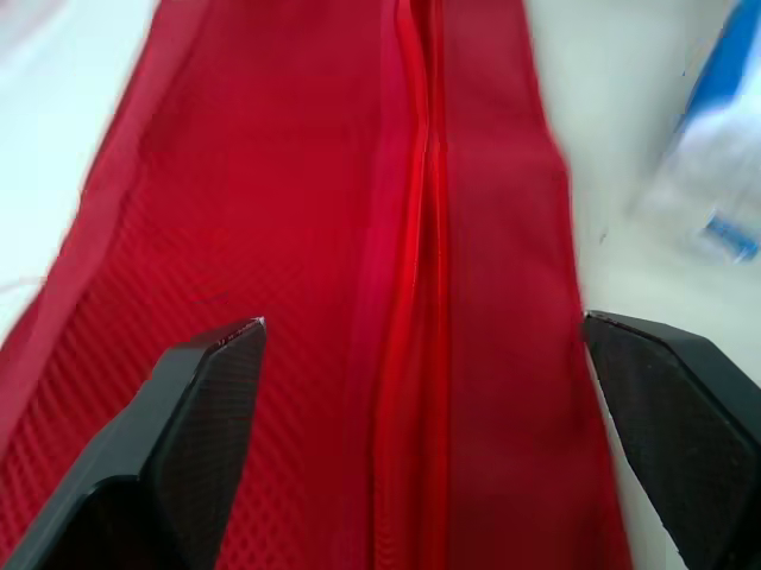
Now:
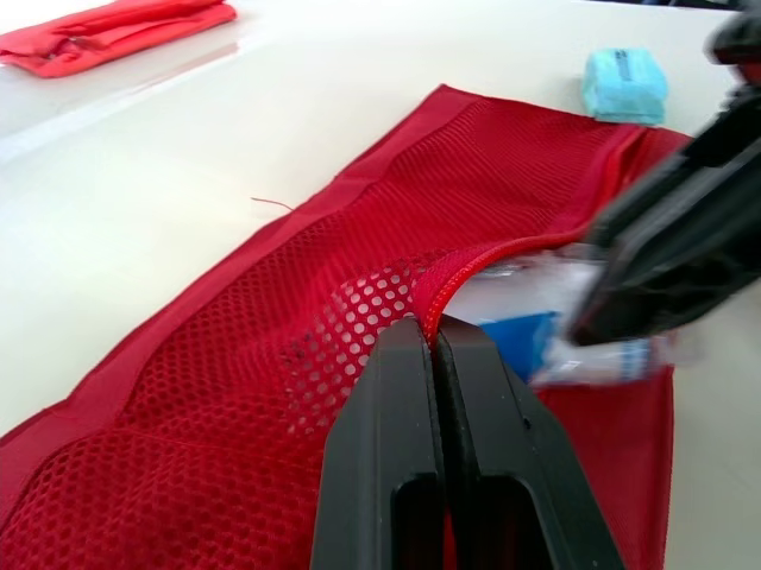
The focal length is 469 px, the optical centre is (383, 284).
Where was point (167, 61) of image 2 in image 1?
out of view
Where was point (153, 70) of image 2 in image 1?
out of view
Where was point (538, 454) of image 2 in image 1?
on the gripper
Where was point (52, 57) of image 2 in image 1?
out of view
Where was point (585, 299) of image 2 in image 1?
moved
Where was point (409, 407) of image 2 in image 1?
on the gripper
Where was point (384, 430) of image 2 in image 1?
on the gripper
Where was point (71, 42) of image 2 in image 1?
out of view
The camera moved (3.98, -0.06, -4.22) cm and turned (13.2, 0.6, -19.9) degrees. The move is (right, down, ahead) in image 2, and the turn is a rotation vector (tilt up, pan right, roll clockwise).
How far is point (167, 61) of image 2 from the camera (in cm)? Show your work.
Same point in image 1: out of view, so can't triangulate
Depth by eye ≈ 40.1 cm
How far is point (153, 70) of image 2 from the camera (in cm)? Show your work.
Same point in image 1: out of view, so can't triangulate
Depth by eye ≈ 38.5 cm
